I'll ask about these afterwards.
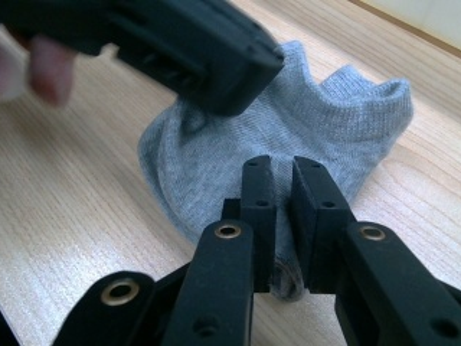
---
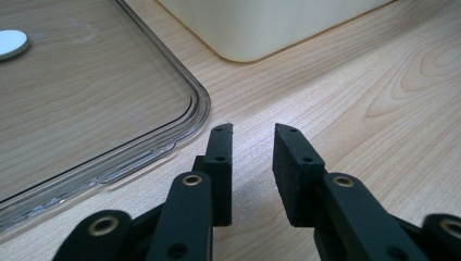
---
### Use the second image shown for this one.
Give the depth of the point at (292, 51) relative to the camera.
I'd estimate 19.5 centimetres.

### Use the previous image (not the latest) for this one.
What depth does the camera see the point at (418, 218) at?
The point at (418, 218) sits about 11.3 centimetres away.

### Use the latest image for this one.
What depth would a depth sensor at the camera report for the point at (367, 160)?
13.4 centimetres.

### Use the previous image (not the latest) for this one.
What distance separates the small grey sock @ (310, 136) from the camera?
It's roughly 9.6 centimetres from the lens.

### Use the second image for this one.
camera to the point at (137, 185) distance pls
Close to 11.9 centimetres.

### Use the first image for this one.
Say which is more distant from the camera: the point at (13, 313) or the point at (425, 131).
The point at (425, 131) is further away.

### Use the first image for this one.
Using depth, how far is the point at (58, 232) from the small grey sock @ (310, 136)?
About 9.7 centimetres.

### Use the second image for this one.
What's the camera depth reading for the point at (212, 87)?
Depth: 16.6 centimetres.

